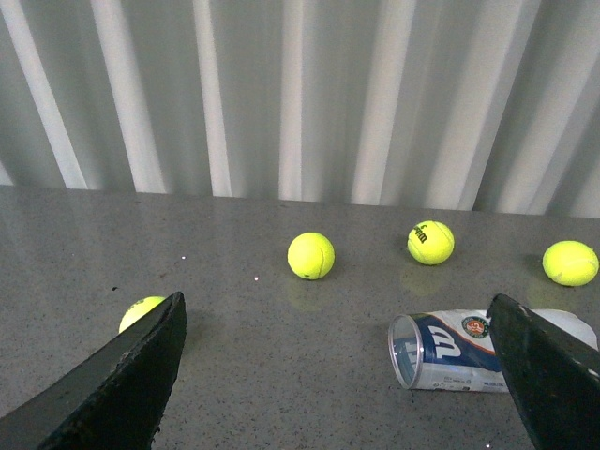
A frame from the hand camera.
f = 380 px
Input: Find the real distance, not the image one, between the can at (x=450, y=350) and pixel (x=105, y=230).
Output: About 55.7 cm
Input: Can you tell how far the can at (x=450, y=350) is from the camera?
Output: About 36.3 cm
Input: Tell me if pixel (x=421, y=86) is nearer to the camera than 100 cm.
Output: Yep
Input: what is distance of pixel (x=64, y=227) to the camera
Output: About 62.9 cm
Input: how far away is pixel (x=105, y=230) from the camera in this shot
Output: About 62.9 cm
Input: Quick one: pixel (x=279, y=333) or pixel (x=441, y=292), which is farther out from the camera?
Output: Pixel (x=441, y=292)
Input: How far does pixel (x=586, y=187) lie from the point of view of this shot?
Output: About 73.0 cm
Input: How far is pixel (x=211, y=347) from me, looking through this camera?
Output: About 42.8 cm
